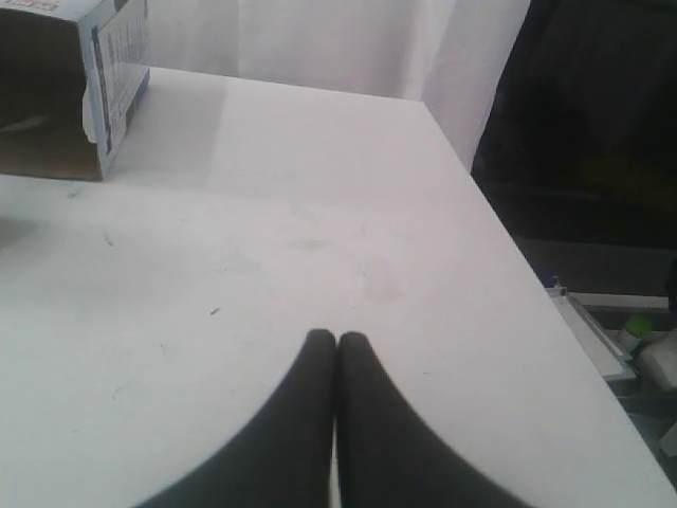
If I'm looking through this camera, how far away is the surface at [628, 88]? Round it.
Approx. 200cm
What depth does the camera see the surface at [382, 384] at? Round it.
Approx. 9cm
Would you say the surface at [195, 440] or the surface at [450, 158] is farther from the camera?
The surface at [450, 158]
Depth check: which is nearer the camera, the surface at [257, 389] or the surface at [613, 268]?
The surface at [257, 389]
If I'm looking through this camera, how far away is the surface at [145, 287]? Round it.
Approx. 36cm
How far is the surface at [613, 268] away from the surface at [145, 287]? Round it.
Approx. 195cm
